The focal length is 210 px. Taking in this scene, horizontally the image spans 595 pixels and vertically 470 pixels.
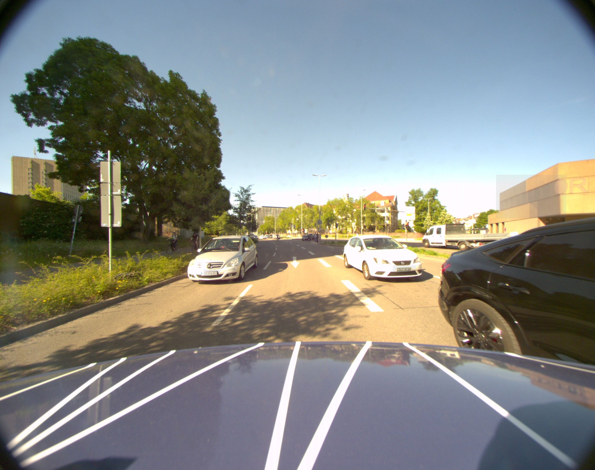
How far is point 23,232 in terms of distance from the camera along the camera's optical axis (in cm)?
1921

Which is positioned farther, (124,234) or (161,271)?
(124,234)

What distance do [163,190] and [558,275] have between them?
68.9 ft

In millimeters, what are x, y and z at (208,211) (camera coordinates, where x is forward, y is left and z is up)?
(11082, 4772, 1386)

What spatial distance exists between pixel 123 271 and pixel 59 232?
21954 mm

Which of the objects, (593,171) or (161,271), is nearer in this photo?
(161,271)

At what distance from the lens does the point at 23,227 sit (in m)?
18.9

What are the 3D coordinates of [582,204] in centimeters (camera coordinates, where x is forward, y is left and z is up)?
(1836, -2494, 290)

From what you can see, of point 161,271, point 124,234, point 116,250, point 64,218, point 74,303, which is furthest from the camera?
point 124,234

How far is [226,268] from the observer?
679 cm

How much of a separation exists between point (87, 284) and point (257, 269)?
595 centimetres

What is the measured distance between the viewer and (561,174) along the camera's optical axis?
19.0 meters

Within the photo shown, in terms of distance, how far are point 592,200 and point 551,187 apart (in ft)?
9.33

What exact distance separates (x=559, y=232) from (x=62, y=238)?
50.0m

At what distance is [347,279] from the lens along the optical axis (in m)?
7.63

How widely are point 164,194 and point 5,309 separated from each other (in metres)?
15.7

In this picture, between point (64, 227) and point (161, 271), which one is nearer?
point (161, 271)

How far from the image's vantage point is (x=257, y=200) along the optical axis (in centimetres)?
2346

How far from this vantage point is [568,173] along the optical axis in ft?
61.5

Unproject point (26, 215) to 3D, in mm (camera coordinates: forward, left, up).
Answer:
(19404, 25232, 2020)

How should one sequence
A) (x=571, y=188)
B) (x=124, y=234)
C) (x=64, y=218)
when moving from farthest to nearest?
(x=124, y=234), (x=64, y=218), (x=571, y=188)

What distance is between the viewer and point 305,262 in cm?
1242

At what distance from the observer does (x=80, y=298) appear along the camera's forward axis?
183 inches
